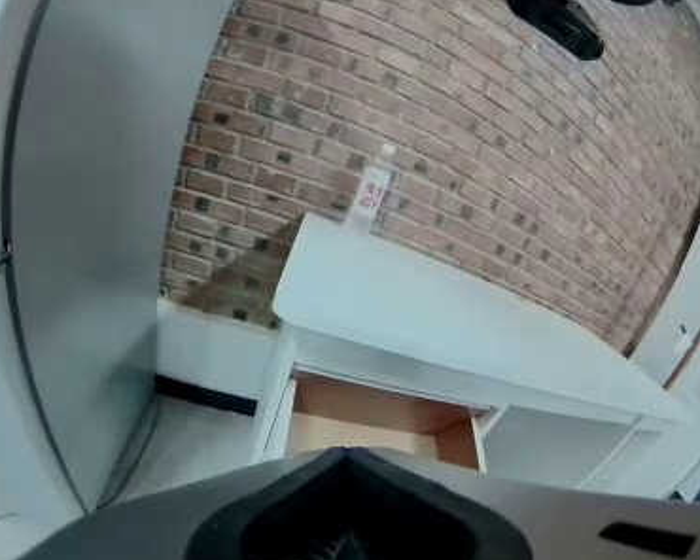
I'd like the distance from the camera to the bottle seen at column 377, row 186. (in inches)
Maybe 25 inches.
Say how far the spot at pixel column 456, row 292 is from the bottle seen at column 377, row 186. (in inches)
approx 12 inches
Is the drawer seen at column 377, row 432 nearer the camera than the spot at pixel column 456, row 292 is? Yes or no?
yes
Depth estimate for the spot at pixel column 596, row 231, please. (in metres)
Roughly 0.90 metres.
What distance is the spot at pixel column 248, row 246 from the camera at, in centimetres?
It's roughly 76 centimetres from the lens.
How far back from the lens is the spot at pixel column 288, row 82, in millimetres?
Looks like 631 millimetres.
